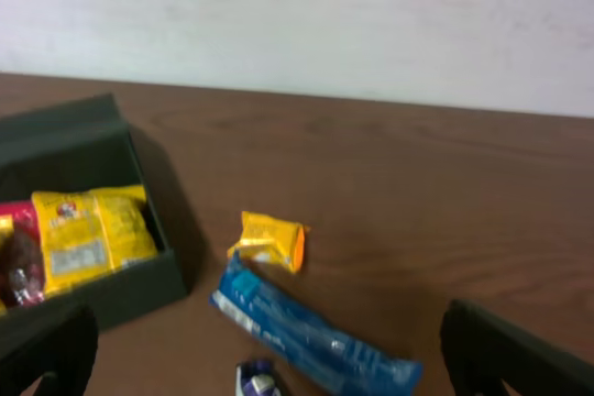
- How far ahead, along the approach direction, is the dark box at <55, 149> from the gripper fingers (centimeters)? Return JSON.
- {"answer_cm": 27.9}
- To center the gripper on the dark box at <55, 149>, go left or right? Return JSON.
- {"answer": "left"}
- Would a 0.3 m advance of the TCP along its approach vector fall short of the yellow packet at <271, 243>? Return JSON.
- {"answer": false}
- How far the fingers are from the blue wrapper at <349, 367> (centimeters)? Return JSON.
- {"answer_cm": 19.9}
